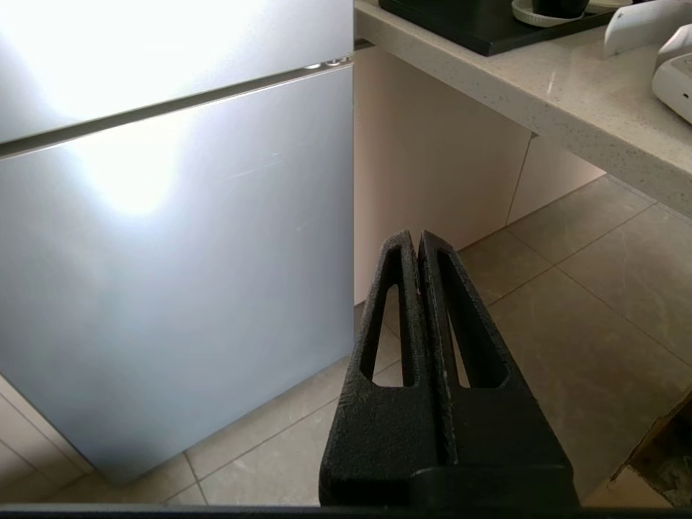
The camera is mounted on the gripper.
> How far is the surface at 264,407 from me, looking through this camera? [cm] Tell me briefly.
About 115.6 cm.
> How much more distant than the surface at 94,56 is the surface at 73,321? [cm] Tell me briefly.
About 18.7 cm further away.
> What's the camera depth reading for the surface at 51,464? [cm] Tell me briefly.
Approximately 97.5 cm.
